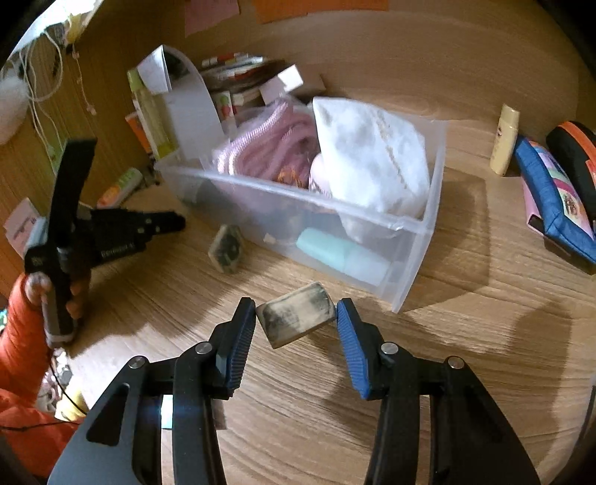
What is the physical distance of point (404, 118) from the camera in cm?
18.0

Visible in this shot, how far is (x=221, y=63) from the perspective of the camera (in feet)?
0.94

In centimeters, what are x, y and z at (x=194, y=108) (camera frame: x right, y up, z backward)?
(-15.6, 21.7, -28.6)

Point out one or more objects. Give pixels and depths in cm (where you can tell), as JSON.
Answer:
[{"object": "orange-black case", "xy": [577, 157]}, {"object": "dirty white eraser", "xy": [294, 315], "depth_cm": 11.6}, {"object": "blue pencil case", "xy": [551, 202]}, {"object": "cream tube", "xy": [505, 140]}]

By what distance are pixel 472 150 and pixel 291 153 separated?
0.29m

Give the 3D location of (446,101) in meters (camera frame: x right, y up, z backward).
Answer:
(0.215, 0.208, -0.224)

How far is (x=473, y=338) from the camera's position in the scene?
11.2cm

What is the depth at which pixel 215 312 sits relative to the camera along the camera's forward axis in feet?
0.54

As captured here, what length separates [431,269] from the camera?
0.15 metres

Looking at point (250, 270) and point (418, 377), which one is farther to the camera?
point (250, 270)

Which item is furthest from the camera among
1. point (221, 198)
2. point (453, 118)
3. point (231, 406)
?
point (453, 118)

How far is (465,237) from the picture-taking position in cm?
16.6

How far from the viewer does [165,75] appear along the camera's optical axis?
19.6 centimetres

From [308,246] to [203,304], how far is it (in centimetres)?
9.5

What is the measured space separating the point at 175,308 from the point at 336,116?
0.20m

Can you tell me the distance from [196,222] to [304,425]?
22.5 cm

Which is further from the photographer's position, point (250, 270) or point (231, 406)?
point (250, 270)

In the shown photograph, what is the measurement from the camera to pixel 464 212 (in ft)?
0.61
